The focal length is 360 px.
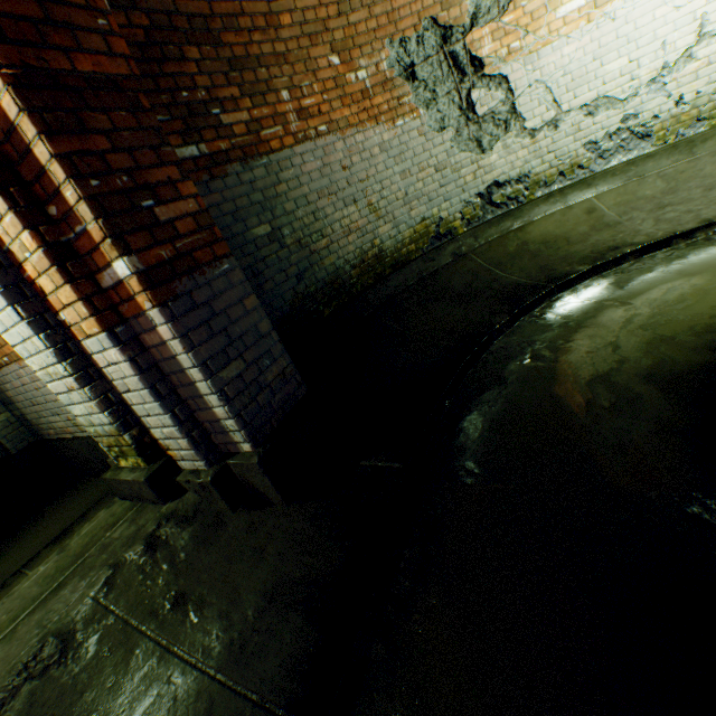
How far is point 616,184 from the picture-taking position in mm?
4582

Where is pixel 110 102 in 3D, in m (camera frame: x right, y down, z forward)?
(-1.26, -1.30, 1.82)

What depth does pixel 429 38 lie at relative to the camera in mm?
4027

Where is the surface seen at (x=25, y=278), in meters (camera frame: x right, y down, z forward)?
(-1.83, -0.44, 1.97)

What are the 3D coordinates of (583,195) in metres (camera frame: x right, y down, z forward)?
(2.95, -2.13, 4.68)

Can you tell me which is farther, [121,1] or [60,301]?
[121,1]

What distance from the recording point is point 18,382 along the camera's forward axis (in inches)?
165

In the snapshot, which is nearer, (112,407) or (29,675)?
(29,675)

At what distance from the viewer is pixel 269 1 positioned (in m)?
3.21

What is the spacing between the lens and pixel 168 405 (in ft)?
6.96

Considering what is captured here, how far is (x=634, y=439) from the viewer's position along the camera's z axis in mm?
1897

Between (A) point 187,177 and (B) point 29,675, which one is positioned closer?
(B) point 29,675

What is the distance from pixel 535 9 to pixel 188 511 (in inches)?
236

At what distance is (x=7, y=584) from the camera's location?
2.95 metres

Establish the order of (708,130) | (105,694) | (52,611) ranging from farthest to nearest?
(708,130) > (52,611) > (105,694)

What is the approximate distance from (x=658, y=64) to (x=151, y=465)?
646 centimetres

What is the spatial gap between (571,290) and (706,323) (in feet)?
4.41

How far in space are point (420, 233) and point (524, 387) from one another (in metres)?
2.76

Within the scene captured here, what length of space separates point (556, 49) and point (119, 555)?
6318 mm

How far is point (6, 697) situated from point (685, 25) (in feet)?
24.5

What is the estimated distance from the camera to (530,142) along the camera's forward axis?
4570 millimetres

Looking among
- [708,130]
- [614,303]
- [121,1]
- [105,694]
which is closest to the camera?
[105,694]

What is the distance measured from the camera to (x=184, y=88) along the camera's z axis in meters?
2.82
